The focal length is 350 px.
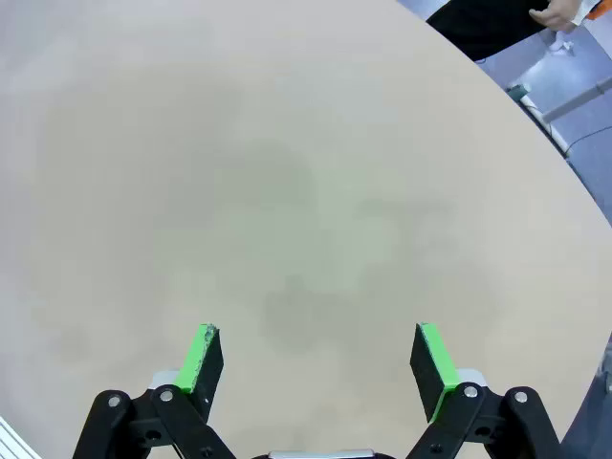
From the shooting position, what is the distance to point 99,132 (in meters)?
0.246

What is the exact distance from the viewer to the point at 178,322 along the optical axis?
0.240 metres

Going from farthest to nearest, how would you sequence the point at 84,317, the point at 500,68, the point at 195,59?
the point at 500,68, the point at 195,59, the point at 84,317

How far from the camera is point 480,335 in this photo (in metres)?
0.280

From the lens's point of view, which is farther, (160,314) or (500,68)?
(500,68)

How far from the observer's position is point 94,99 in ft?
0.811

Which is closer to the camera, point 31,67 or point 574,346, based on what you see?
point 31,67

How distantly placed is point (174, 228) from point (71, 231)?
9.1 cm

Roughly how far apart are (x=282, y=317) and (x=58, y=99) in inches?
11.02

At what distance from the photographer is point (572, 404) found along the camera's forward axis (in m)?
0.294

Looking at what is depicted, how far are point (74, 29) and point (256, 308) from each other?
13.10 inches

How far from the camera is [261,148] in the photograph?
266mm

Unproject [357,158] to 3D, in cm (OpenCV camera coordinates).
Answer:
(4.1, -6.3, 27.9)

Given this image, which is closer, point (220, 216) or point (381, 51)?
point (220, 216)

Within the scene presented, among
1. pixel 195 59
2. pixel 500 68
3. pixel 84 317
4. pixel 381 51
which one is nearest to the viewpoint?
pixel 84 317

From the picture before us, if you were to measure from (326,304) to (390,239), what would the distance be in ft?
0.242

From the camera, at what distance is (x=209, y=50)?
27.0 centimetres

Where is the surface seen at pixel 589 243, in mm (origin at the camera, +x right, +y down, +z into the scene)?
(345, 11, 323)

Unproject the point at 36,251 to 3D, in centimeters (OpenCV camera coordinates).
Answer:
(-22.6, 1.4, 22.5)

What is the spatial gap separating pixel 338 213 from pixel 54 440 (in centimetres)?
32.5

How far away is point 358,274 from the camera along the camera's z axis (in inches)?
10.53

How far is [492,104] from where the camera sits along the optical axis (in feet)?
1.038

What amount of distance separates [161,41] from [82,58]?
81 mm
